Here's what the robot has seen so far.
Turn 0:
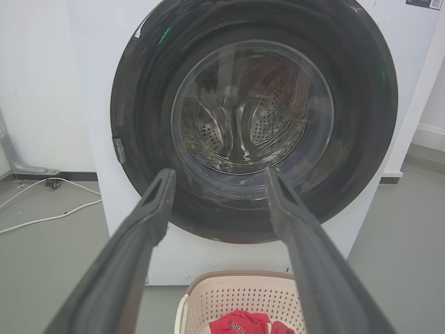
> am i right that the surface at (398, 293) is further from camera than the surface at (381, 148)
yes
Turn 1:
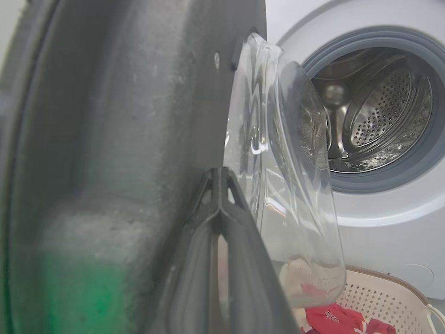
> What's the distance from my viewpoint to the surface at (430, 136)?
~45.1cm
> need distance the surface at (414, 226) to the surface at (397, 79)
~48.7cm
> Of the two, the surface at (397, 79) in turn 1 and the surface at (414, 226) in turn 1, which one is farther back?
the surface at (397, 79) in turn 1
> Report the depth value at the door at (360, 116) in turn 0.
~39.3cm
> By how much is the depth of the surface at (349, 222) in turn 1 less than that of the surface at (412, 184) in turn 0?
69.0cm
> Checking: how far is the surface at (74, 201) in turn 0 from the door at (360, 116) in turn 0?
~110.3cm
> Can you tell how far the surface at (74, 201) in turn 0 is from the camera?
~99.5cm
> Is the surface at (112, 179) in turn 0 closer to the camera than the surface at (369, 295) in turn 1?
yes
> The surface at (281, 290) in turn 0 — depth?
~55.2cm
